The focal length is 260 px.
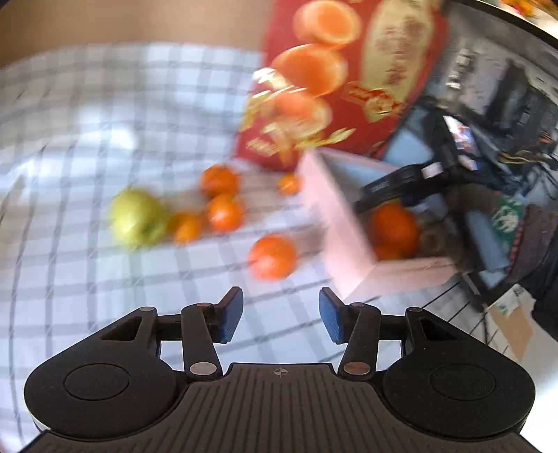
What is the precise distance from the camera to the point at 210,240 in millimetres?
270

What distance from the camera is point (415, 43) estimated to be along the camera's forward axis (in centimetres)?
27.2

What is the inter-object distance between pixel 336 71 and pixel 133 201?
28.3 cm

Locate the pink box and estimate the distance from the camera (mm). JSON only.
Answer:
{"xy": [334, 223], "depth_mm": 275}

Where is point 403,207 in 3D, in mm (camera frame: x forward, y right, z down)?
(306, 158, -28)

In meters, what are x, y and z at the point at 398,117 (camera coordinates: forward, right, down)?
(0.355, 0.188, -0.178)

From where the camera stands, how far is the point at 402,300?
0.945 feet

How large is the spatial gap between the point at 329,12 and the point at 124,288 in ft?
1.24

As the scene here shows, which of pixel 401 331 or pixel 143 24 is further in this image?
pixel 143 24

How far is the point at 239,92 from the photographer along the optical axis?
0.36m

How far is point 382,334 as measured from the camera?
3.44 inches

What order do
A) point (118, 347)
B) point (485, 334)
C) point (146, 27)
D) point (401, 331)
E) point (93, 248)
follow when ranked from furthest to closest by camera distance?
point (485, 334), point (146, 27), point (93, 248), point (401, 331), point (118, 347)

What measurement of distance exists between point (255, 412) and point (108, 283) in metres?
0.21

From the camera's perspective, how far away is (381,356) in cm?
22.6

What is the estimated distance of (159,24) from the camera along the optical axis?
23.8cm

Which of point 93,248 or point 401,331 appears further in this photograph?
point 93,248

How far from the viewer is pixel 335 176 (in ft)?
1.24

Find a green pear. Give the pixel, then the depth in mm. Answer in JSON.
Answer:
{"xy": [136, 217], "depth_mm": 199}

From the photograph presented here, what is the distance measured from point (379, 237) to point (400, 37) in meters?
0.28
